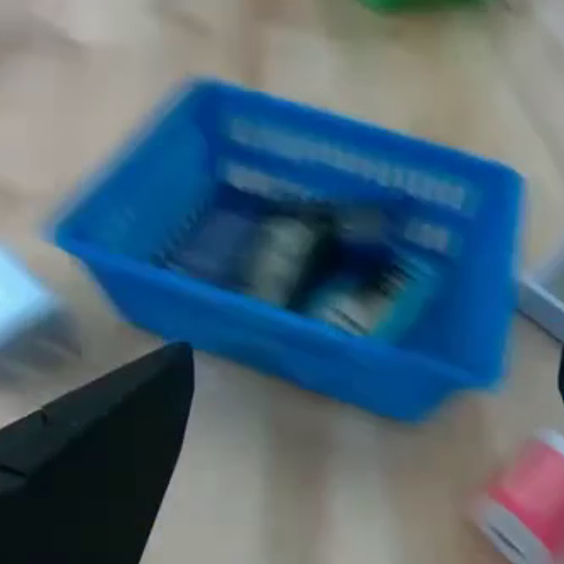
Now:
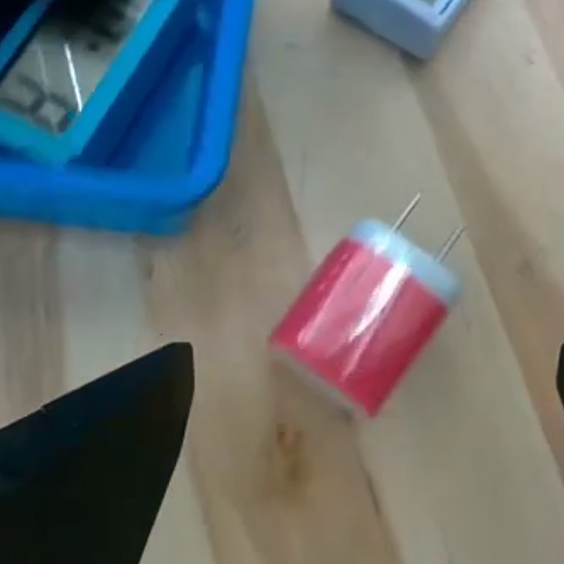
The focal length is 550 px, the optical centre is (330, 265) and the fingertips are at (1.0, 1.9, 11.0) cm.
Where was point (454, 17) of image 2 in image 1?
out of view
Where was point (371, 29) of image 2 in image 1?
[541, 325]
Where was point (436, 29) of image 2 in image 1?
out of view
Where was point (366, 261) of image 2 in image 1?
[557, 456]
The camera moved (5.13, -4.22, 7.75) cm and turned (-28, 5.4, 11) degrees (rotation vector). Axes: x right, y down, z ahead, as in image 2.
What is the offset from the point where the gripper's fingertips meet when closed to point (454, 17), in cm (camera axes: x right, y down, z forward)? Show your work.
Same point in image 1: out of view, so can't triangulate
Depth ≈ 15.8 cm
Right of the camera = (x - centre x) × depth / focal length = (454 - 330) × 15.8 / 550 = 3.6 cm
Down from the camera = (y - centre y) × depth / focal length = (17 - 265) × 15.8 / 550 = -7.1 cm
From the fingertips = (right, down, depth) - fingertips = (3.6, -7.1, 15.8) - (1.0, 1.9, 11.0) = (2.6, -9.0, 4.8) cm
Between the fingers? no
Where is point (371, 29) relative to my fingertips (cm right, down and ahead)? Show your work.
Same point in image 1: (541, 325)
Lens distortion: small
Without the rotation = (541, 325) rotated by (28, -5.4, -11) degrees = (479, 9)
Disparity in x = 479 - 371 = 108 px
Pixels from centre = 479 - 330 = 149 px
Depth = (focal length × move right - pixels from centre × move ahead) / disparity = (550 × 5.13 - 149 × 7.75) / 108 = (2821.5 - 1154.75) / 108 = 1666.75 / 108 = 15.4 cm
Right of the camera = (x - centre x) × depth / focal length = (371 - 330) × 15.4 / 550 = 1.1 cm
Down from the camera = (y - centre y) × depth / focal length = (29 - 265) × 15.4 / 550 = -6.6 cm
From the fingertips = (right, down, depth) - fingertips = (1.1, -6.6, 15.4) - (1.0, 1.9, 11.0) = (0.1, -8.5, 4.4) cm
Between the fingers? no
